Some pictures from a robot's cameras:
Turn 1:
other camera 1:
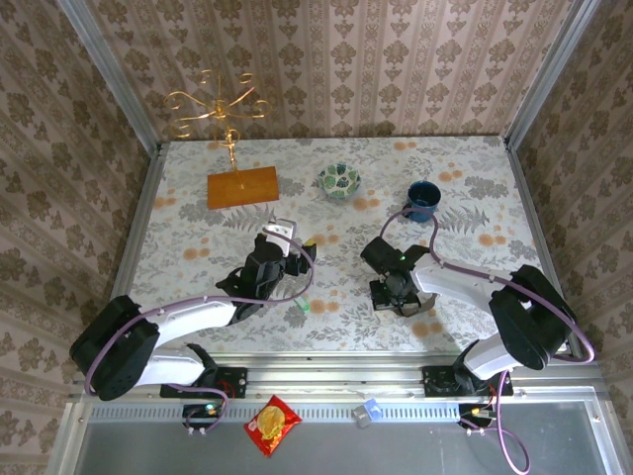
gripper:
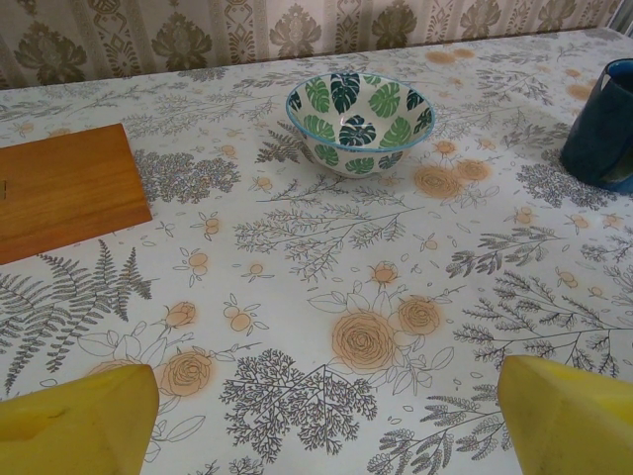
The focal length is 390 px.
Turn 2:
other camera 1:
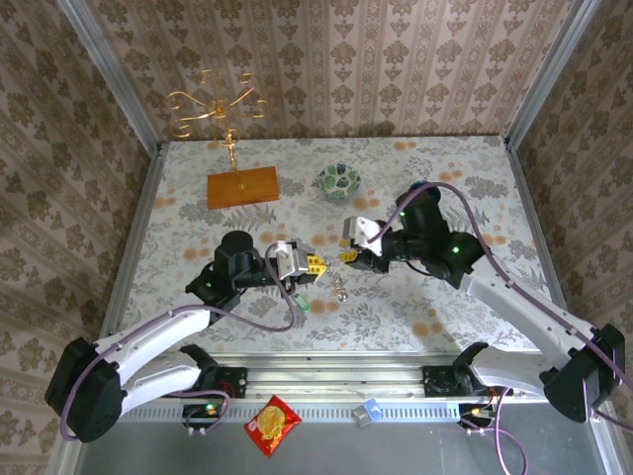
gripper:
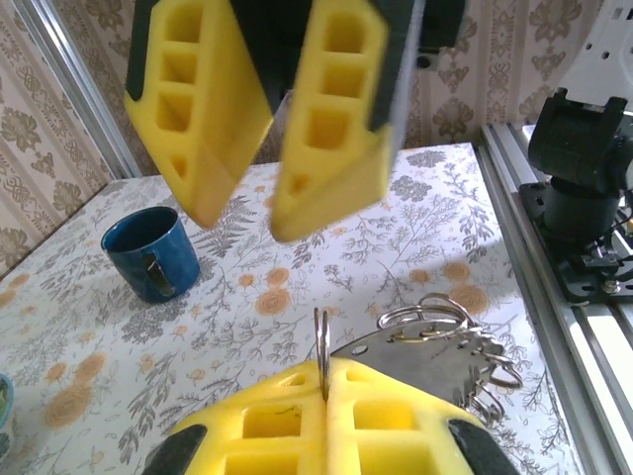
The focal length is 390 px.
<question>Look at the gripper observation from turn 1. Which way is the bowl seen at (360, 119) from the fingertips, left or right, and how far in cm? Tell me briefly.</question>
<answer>Just about 3.6 centimeters right.</answer>
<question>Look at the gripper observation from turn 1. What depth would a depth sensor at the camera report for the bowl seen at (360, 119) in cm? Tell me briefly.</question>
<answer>Roughly 37.2 centimeters.</answer>
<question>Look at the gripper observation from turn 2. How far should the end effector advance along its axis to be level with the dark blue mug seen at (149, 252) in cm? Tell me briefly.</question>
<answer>29.0 centimeters ahead.</answer>
